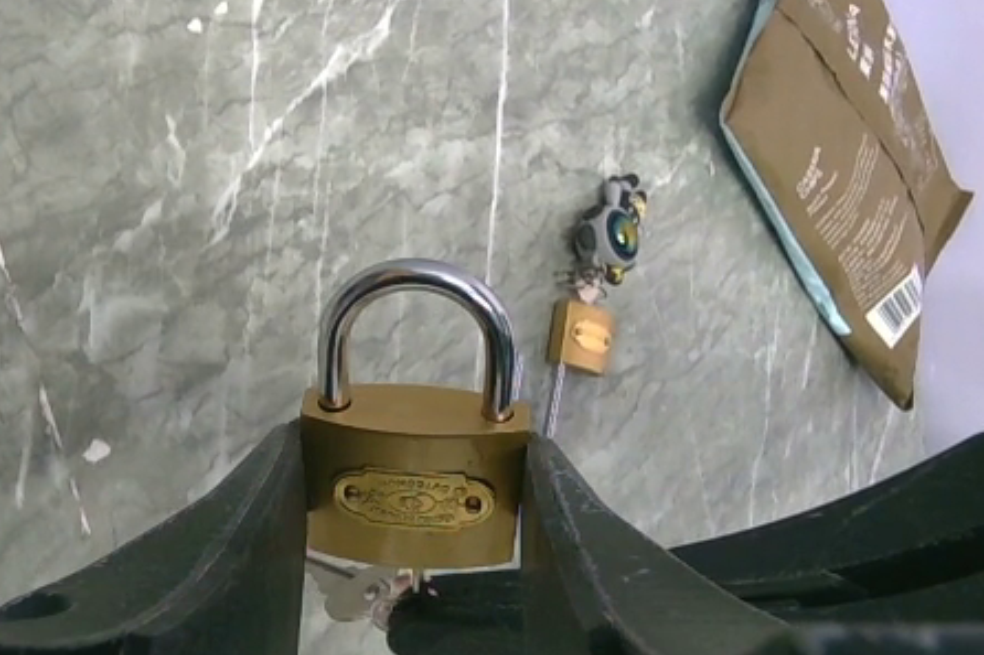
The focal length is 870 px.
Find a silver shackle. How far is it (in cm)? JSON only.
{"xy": [409, 274], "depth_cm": 13.1}
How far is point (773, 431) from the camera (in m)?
0.487
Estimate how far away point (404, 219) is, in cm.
29.8
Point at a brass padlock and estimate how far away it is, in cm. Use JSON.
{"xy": [413, 468], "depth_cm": 14.0}
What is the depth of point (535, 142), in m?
0.343
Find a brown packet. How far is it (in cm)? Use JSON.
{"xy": [826, 126], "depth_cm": 45.8}
